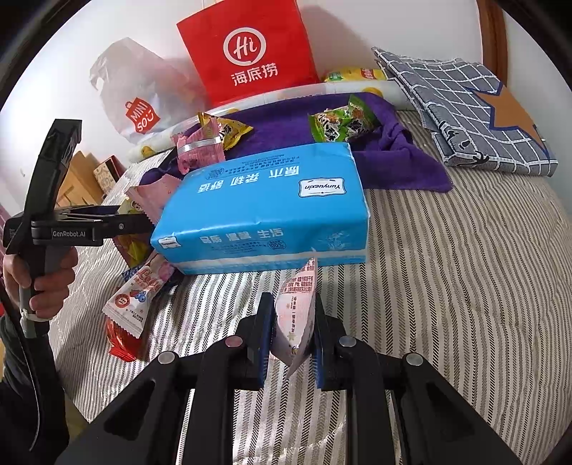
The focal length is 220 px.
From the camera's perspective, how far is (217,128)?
26.5cm

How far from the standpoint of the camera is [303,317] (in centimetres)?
9.2

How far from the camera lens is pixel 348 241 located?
13.1 cm

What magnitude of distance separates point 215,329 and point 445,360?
0.164m

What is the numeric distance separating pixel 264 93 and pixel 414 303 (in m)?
0.395

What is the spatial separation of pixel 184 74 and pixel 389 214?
539 millimetres

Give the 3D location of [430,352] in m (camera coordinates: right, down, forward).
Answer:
(0.089, 0.069, 0.107)

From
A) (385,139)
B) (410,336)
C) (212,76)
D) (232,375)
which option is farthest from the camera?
(212,76)

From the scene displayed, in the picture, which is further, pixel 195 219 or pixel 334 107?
pixel 334 107

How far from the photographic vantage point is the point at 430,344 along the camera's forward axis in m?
0.110

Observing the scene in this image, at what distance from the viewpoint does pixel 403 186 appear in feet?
0.621

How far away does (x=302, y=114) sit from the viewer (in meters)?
0.318

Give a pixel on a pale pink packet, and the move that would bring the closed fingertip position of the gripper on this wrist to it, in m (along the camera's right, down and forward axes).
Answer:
(295,322), offset (0.001, -0.002, -0.038)

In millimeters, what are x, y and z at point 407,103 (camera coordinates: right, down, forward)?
(197, -239, 279)

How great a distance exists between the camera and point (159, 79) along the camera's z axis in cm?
30.6

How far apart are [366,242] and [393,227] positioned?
56 mm

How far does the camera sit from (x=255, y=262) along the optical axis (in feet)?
0.526

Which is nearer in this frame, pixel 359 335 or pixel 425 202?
pixel 359 335
